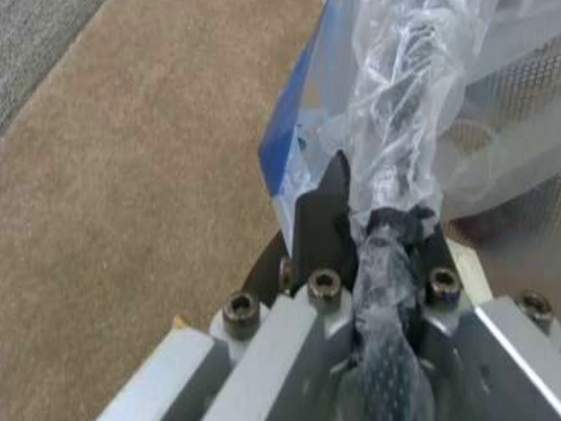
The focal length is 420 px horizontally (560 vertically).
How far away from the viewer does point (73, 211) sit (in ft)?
1.570

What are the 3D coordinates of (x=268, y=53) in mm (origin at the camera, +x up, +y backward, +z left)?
(191, -667, 18)

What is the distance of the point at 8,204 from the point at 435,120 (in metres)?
0.487

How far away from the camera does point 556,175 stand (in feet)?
0.656

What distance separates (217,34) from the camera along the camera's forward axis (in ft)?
2.196

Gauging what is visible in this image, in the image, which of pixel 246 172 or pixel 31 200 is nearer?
pixel 31 200

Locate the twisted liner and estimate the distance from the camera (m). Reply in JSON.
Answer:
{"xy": [405, 135], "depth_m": 0.113}

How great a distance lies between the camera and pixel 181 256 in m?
0.475

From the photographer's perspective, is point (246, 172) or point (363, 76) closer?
point (363, 76)

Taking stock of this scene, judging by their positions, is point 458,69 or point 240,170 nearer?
point 458,69

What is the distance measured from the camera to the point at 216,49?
2.134ft

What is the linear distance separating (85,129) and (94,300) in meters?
0.183

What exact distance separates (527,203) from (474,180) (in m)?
0.041

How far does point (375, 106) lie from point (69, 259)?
0.419 metres

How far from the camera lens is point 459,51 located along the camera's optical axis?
11.4 centimetres

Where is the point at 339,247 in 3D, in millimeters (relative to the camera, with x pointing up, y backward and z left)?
(-7, -111, -16)

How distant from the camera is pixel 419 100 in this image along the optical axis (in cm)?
11.3

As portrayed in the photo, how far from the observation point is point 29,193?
18.89 inches
